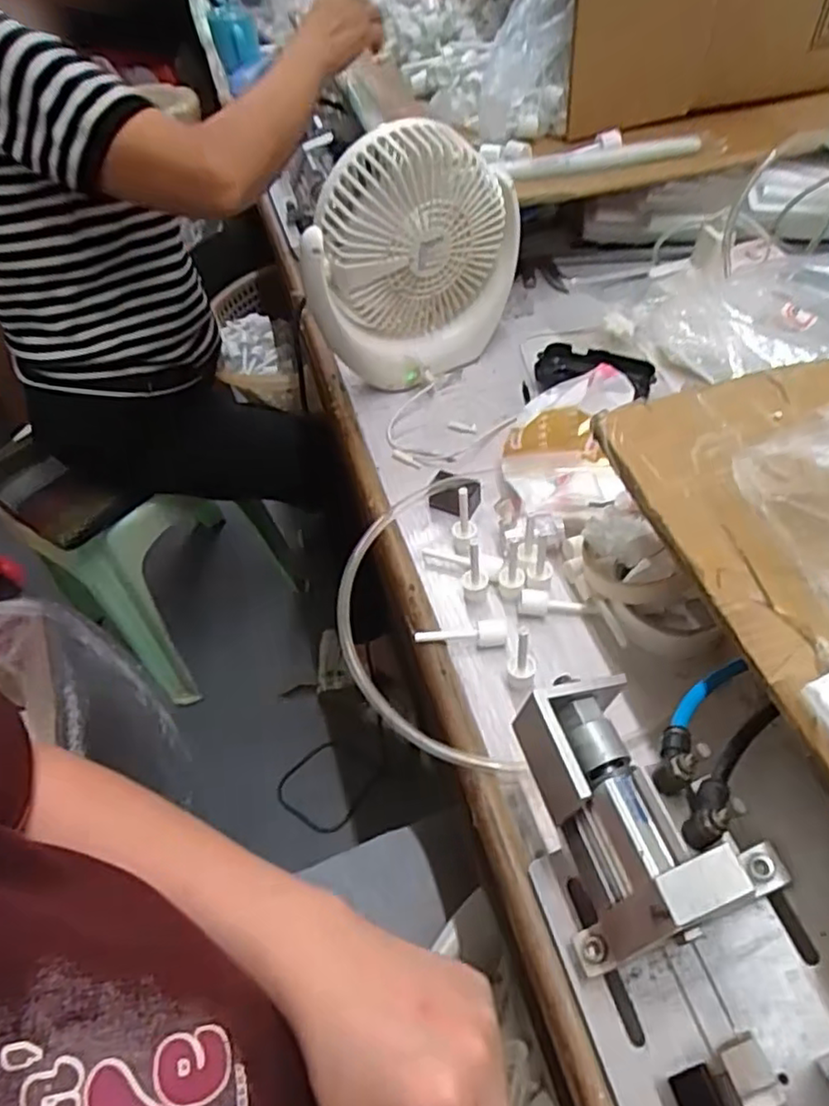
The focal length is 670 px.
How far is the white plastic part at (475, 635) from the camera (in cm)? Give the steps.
Endpoints: (414, 642), (508, 630)
True size ≈ 6.7 cm
Size in pixels = sqrt((508 - 414)^2 + (642 - 630)^2) = 95 px
Distance = focal length * true size / size in pixels = 670 * 6.7 / 95 = 47.3 cm
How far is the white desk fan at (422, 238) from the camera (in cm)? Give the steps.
Endpoints: (405, 117), (405, 391)
True size ≈ 24.5 cm
Size in pixels = 391 - 117 = 274 px
Distance = focal length * true size / size in pixels = 670 * 24.5 / 274 = 59.9 cm
